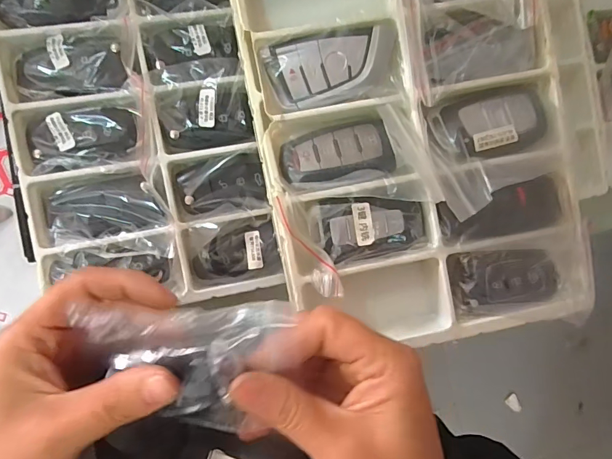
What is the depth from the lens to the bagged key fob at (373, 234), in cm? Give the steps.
Edge pixels: (309, 232), (424, 220)
Real size parallel to the image plane ≈ 6.7 cm
Size in the image = sqrt((424 - 309)^2 + (232 - 220)^2) = 116 px
Focal length ≈ 420 px
Distance from the camera = focal length * real size / size in the image = 420 * 6.7 / 116 = 24.3 cm
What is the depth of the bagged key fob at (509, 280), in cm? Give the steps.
Edge pixels: (450, 286), (558, 273)
Real size parallel to the image plane ≈ 6.5 cm
Size in the image = sqrt((558 - 450)^2 + (286 - 273)^2) = 109 px
Distance from the camera = focal length * real size / size in the image = 420 * 6.5 / 109 = 25.0 cm
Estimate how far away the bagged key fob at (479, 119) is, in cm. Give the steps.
Edge pixels: (427, 136), (545, 113)
Real size parallel to the image plane ≈ 7.1 cm
Size in the image = sqrt((545 - 427)^2 + (136 - 113)^2) = 120 px
Distance from the camera = focal length * real size / size in the image = 420 * 7.1 / 120 = 24.9 cm
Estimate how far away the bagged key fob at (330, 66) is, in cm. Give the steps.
Edge pixels: (261, 66), (396, 42)
Real size parallel to the image plane ≈ 7.8 cm
Size in the image = sqrt((396 - 261)^2 + (66 - 42)^2) = 137 px
Distance from the camera = focal length * real size / size in the image = 420 * 7.8 / 137 = 23.9 cm
